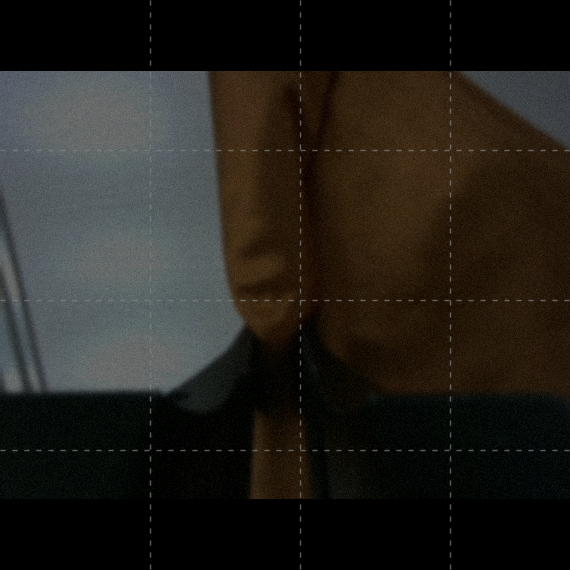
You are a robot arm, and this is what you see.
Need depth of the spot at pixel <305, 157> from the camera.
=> 13.0 cm or so.
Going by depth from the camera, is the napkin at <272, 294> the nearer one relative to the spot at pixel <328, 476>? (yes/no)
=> no
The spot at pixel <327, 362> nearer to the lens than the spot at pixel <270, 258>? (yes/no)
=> yes
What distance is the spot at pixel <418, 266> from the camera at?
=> 12.2 cm.
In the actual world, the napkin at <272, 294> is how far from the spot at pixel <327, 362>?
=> It's about 3.5 cm.
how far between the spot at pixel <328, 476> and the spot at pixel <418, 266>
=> It comes to 7.7 cm.
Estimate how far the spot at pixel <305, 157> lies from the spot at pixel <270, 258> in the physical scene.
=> About 4.0 cm, straight-line.
